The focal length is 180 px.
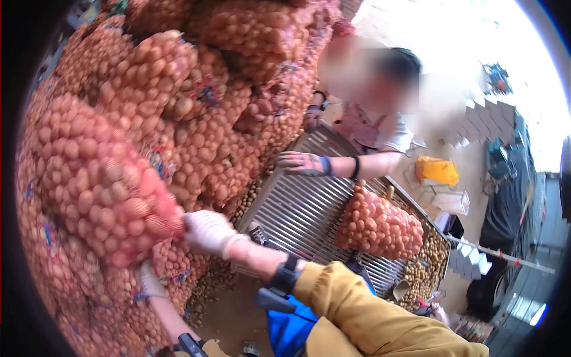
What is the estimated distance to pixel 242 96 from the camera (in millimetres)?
774

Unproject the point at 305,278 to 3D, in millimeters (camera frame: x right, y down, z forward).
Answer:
(15, 151, 245)

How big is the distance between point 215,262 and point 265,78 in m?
1.85

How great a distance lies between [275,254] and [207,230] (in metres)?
0.12

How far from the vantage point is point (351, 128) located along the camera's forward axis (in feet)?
3.01

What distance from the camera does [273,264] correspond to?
0.847 ft

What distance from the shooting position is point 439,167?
5.200ft

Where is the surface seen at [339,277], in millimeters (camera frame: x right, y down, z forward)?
(69, 155, 251)

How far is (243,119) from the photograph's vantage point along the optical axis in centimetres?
90.6

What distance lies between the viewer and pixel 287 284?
0.25m

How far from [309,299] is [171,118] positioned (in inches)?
28.83

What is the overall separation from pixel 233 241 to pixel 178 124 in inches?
23.89

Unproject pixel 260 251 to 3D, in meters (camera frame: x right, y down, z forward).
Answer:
(-0.056, 0.117, 0.274)

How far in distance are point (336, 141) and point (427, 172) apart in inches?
61.78

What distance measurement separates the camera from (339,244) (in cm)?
107.4

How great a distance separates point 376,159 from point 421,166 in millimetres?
1888

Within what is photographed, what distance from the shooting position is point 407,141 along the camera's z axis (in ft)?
2.12

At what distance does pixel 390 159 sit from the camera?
59.2cm
